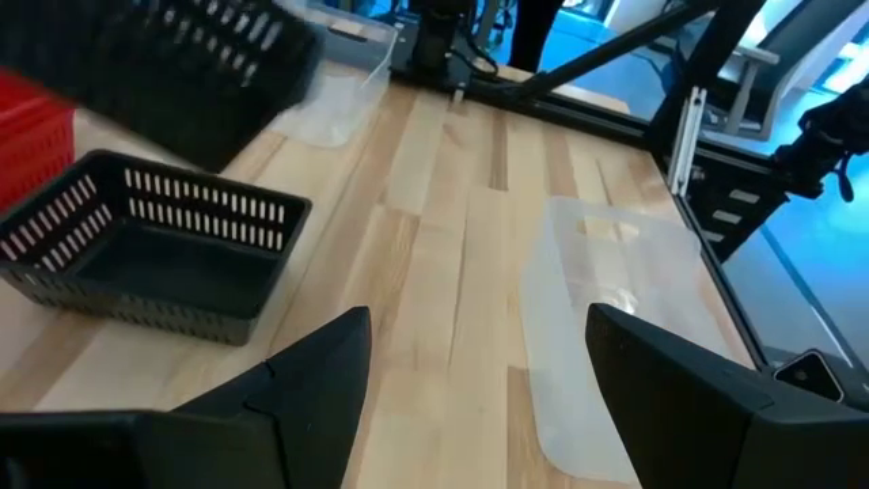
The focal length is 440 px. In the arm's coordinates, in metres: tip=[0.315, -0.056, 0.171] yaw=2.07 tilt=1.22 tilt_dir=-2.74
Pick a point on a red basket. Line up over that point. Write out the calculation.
Red basket: at (37, 150)
Spot straight below the gripper: below the picture
Error right in the picture ≈ -0.275 m
Error up in the picture ≈ 0.216 m
Picture right, in the arm's axes = (cos(yaw), sin(yaw)) = (cos(2.07), sin(2.07)) = (-0.479, 0.878)
Picture up, in the arm's axes = (-sin(yaw), cos(yaw)) = (-0.878, -0.479)
Move = error right * picture right + error up * picture up = -0.275 * (-0.479, 0.878) + 0.216 * (-0.878, -0.479) = (-0.058, -0.345) m
Target = tip + move = (0.315, -0.056) + (-0.058, -0.345) = (0.257, -0.401) m
Distance to move = sqrt((-0.058)^2 + (-0.345)^2) = 0.350 m
Lined up to begin with (within 0.02 m)? 0.350 >= 0.02, so no
